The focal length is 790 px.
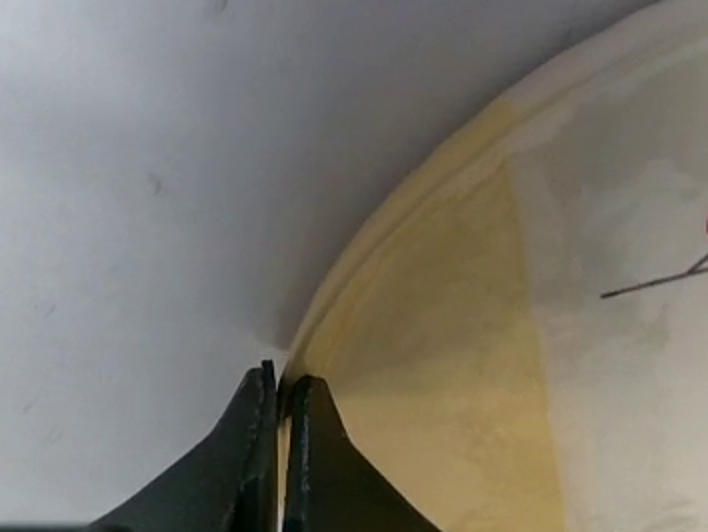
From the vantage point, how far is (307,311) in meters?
0.15

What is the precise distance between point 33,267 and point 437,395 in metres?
0.08

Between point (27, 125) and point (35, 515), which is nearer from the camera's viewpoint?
point (27, 125)

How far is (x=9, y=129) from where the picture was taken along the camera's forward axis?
11.6cm

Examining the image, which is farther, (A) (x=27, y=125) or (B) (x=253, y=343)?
(B) (x=253, y=343)

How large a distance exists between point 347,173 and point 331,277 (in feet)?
0.07

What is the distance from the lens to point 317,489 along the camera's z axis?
8.8 centimetres

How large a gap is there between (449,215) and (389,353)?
0.111ft

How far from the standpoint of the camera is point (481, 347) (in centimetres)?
15.5

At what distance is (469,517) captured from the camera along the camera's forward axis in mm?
193

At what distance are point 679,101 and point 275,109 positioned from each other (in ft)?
0.20

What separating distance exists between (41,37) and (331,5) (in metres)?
0.04

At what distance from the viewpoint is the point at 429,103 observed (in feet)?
0.40

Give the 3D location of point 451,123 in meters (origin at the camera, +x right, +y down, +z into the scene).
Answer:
(0.015, -0.023, 0.126)

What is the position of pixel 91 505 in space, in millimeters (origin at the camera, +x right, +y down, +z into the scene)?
(-66, 60, 191)

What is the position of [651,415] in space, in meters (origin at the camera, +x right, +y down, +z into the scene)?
(0.067, 0.034, 0.178)

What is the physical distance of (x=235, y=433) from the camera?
0.355 ft

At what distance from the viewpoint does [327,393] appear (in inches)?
5.12

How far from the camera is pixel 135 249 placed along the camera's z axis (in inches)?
5.35

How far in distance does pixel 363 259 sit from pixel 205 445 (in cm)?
4.9

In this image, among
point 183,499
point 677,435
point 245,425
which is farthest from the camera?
point 677,435

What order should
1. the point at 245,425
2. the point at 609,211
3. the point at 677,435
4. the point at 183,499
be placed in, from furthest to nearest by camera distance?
the point at 677,435 > the point at 609,211 > the point at 245,425 > the point at 183,499

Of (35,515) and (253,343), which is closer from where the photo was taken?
(253,343)
